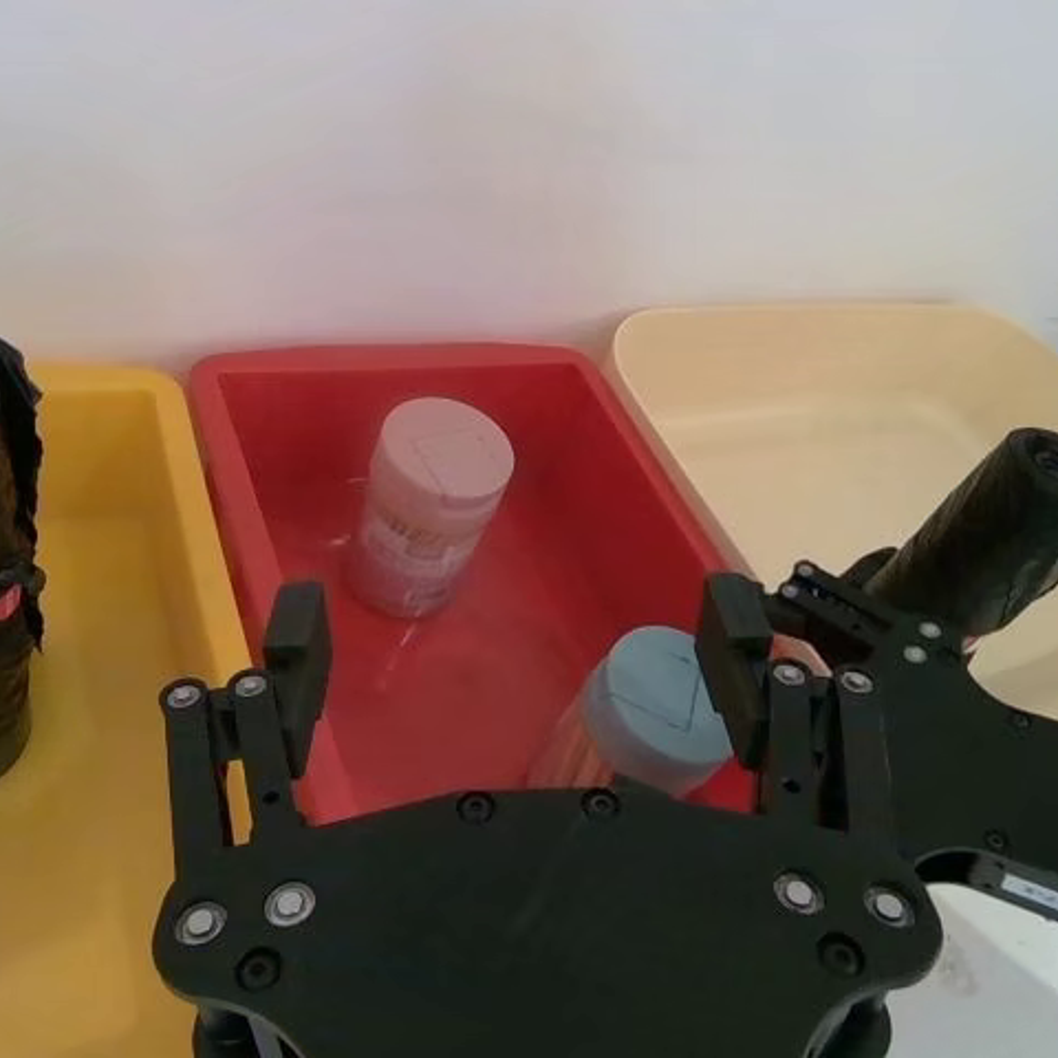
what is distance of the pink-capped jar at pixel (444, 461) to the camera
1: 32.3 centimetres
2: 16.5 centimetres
1
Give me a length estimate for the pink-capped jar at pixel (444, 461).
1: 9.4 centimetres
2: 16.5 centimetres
1
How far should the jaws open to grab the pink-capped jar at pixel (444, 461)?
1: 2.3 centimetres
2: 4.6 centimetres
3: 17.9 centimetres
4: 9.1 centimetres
2
